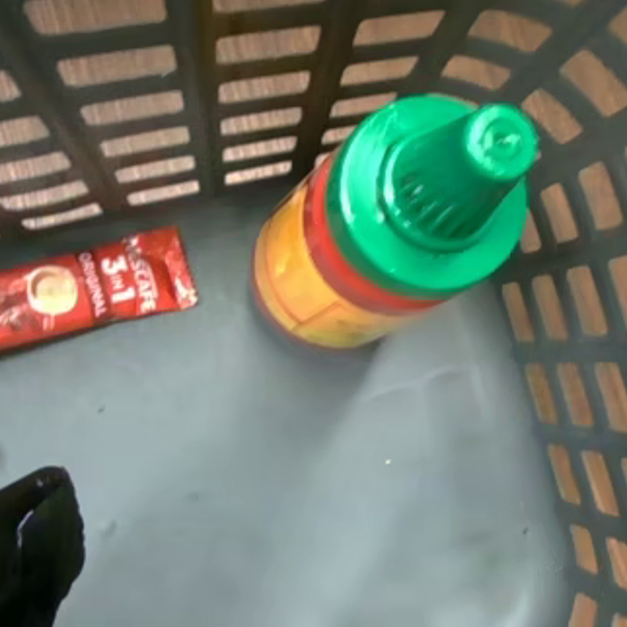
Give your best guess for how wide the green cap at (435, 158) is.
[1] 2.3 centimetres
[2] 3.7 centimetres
2
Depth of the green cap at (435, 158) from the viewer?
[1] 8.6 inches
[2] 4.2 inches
2
